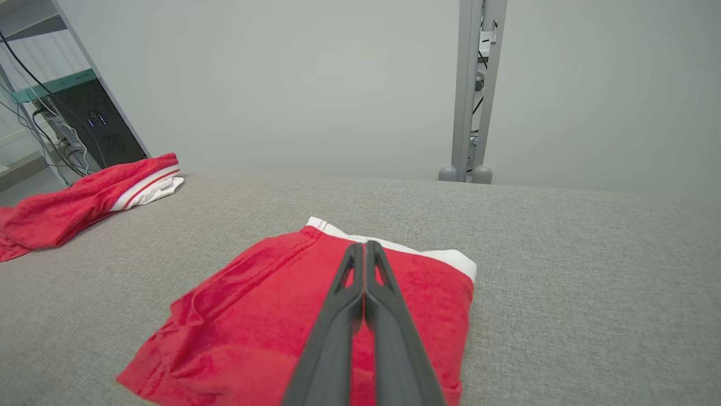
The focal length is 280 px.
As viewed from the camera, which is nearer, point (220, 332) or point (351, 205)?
point (220, 332)

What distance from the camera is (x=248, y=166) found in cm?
81.8

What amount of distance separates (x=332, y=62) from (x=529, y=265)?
511 millimetres

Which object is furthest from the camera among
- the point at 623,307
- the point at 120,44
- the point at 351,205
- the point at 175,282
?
the point at 120,44

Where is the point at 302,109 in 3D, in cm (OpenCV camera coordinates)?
(-13.1, -21.7, 64.8)

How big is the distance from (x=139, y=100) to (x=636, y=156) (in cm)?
120.5

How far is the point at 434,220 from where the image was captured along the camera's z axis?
280 millimetres

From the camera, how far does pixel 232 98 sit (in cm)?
69.4

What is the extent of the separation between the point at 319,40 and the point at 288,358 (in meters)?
0.570

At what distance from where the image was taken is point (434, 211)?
29.4cm

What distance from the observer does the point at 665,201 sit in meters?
0.271

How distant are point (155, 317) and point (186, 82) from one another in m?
0.696

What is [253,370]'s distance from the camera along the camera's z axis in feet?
0.419

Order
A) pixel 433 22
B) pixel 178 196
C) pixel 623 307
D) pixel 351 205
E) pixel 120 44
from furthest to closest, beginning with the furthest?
pixel 120 44 → pixel 433 22 → pixel 178 196 → pixel 351 205 → pixel 623 307

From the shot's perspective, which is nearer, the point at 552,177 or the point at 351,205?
the point at 351,205

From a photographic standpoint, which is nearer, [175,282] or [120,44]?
[175,282]

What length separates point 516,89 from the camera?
1.597ft

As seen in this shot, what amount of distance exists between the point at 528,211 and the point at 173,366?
1.007 ft

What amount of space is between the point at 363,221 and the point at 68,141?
171.5 centimetres

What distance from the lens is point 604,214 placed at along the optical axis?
26.4 centimetres

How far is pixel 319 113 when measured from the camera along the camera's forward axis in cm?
63.8

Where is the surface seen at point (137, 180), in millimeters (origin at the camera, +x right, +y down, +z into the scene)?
(-324, -33, 402)

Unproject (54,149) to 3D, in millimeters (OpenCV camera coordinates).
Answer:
(-1513, -268, 1320)
